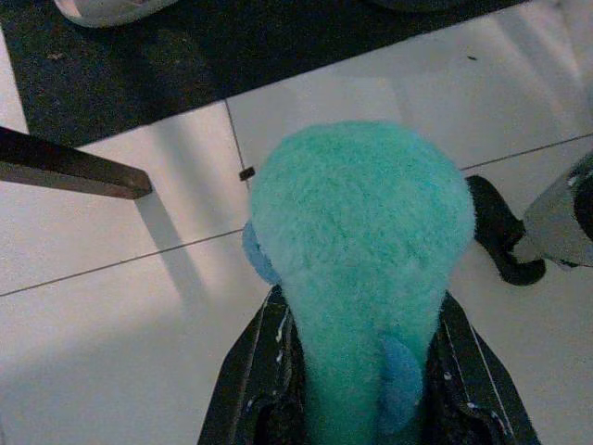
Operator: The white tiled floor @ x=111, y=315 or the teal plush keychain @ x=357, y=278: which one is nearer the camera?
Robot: The white tiled floor @ x=111, y=315 and the teal plush keychain @ x=357, y=278 differ in depth, and the closer of them is the teal plush keychain.
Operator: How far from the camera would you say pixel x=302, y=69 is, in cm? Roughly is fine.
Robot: Pixel x=302, y=69 sits 64 cm from the camera.
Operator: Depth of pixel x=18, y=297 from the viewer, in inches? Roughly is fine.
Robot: Relative to the camera, pixel x=18, y=297 sits at a depth of 27 in.
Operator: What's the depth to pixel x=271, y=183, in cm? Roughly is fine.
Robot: Relative to the camera, pixel x=271, y=183 sits at a depth of 8 cm.
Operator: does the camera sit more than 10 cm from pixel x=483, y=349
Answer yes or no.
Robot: No.
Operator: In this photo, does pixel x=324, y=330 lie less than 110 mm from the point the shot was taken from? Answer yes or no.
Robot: Yes.
